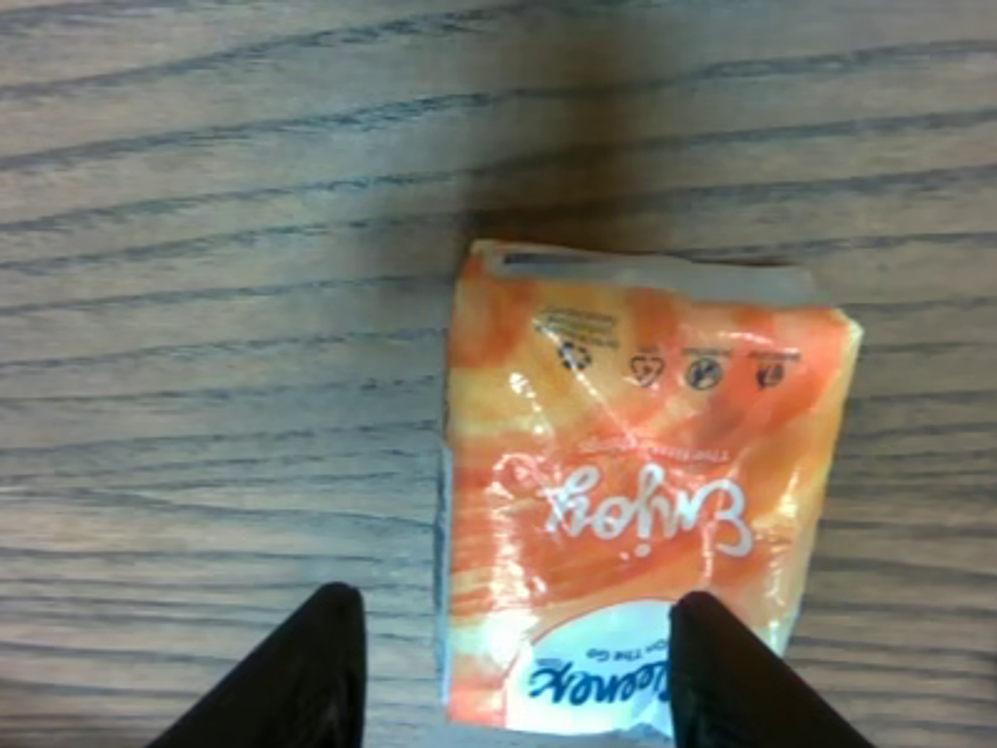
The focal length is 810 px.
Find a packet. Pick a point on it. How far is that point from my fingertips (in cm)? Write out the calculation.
Where the fingertips would meet: pixel (523, 631), depth ≈ 9.5 cm
Packet: pixel (650, 371), depth ≈ 10.4 cm
Forward = object depth - fingertip depth = 10.4 - 9.5 = 0.9 cm
Right of the fingertips ≈ 1.6 cm
Down from the fingertips ≈ -3.0 cm
Straight-line distance = sqrt(forward^2 + right^2 + down^2) = sqrt(0.9^2 + 1.6^2 + (-3.0)^2) = 3.5 cm
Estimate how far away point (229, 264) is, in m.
0.127
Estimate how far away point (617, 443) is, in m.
0.107
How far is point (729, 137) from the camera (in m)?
0.119
